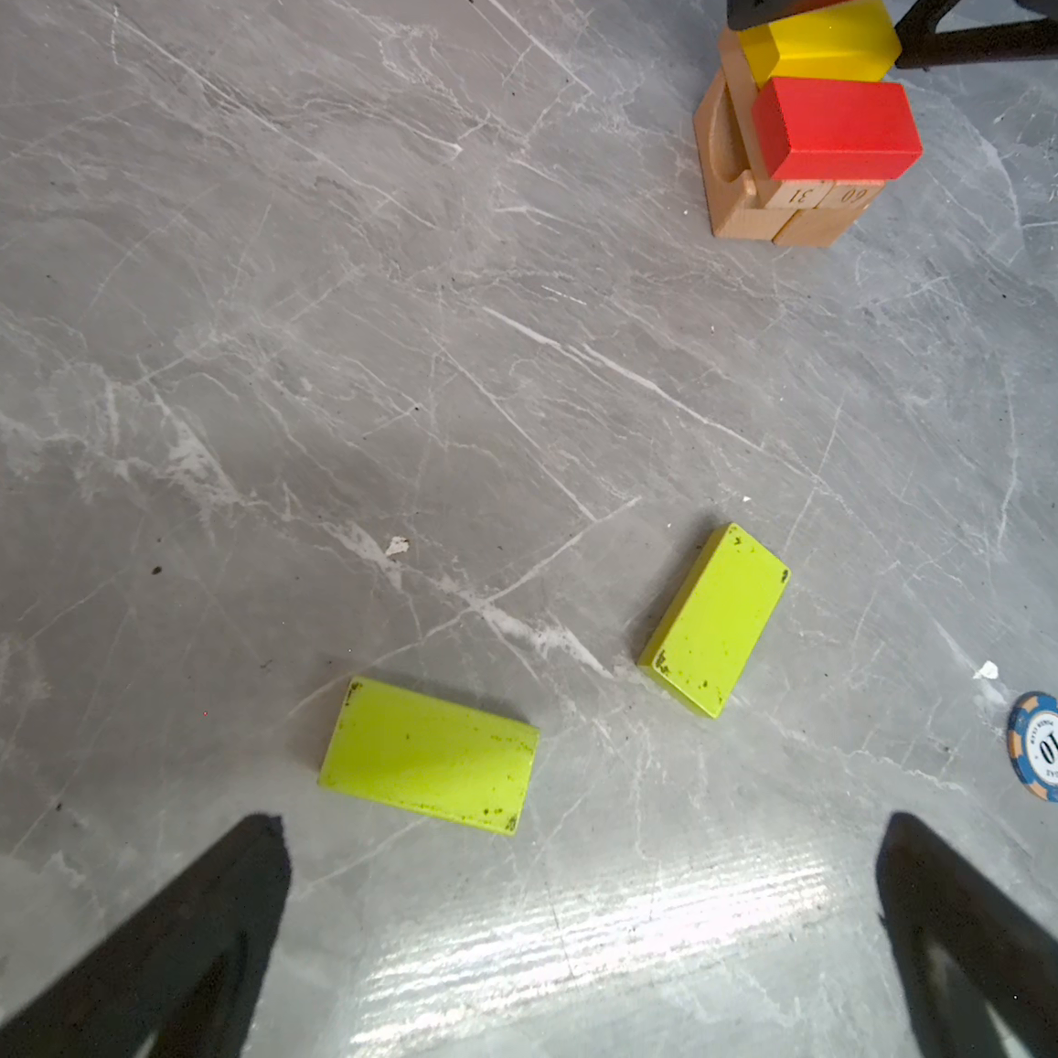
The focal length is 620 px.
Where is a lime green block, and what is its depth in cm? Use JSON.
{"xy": [429, 754], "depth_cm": 18.5}
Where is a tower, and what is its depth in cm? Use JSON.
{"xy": [808, 151], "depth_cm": 22.0}
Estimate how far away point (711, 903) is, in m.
0.213
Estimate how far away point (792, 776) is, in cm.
23.1
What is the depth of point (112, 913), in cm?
17.0
